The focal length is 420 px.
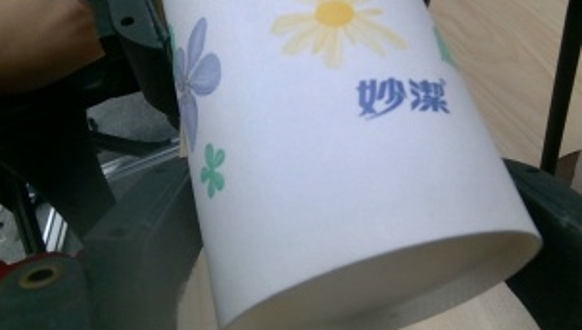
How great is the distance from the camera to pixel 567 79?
14.8 centimetres

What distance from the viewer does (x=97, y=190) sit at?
494 mm

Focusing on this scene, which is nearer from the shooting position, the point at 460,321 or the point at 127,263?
the point at 127,263

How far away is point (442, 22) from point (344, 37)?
12.73 inches

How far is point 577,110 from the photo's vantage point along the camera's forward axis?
240 mm

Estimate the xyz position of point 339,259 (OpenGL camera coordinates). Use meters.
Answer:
(0.005, -0.010, -0.044)

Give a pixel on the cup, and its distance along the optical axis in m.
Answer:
(329,148), 0.048 m

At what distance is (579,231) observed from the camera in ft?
0.247

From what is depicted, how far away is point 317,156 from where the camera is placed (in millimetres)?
48

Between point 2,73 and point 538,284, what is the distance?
0.412 metres

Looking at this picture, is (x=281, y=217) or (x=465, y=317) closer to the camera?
(x=281, y=217)

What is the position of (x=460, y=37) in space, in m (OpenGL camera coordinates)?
(0.132, 0.100, -0.319)

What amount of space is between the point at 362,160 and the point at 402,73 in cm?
1.5

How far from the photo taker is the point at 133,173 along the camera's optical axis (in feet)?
4.288

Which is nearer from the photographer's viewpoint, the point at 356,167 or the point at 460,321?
the point at 356,167

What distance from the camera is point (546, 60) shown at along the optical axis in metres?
0.275

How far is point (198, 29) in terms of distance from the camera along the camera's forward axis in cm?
7.4

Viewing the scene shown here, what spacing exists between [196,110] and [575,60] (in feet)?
0.456
